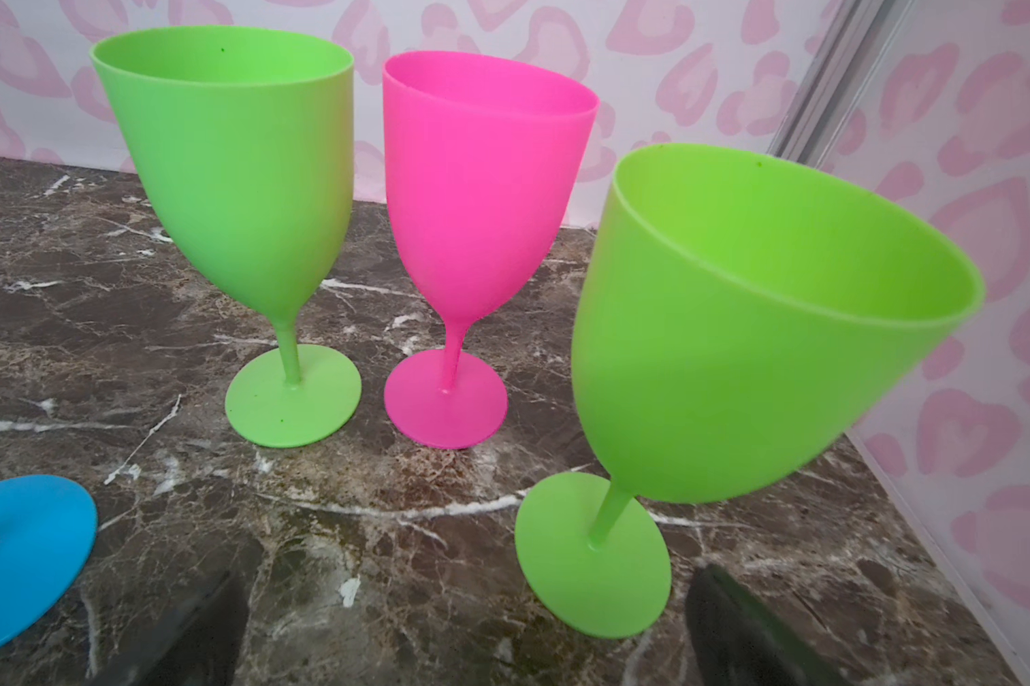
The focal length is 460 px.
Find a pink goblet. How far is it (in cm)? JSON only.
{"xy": [488, 122], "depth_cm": 14.5}
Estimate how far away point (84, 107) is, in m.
0.448
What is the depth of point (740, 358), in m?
0.095
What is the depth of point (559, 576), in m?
0.207
